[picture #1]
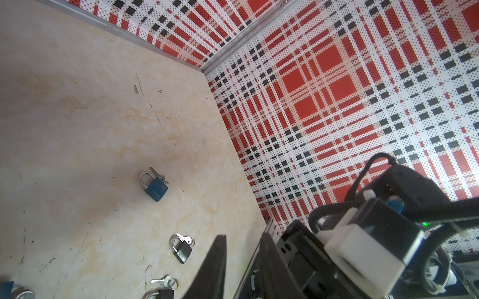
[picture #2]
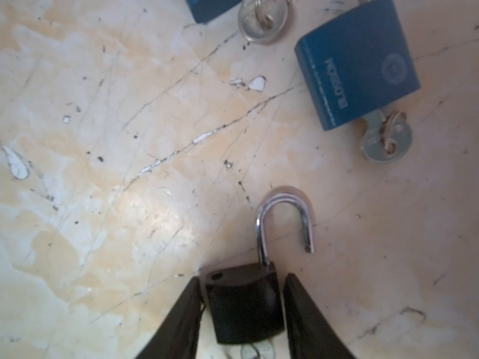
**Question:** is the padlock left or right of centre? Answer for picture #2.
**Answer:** right

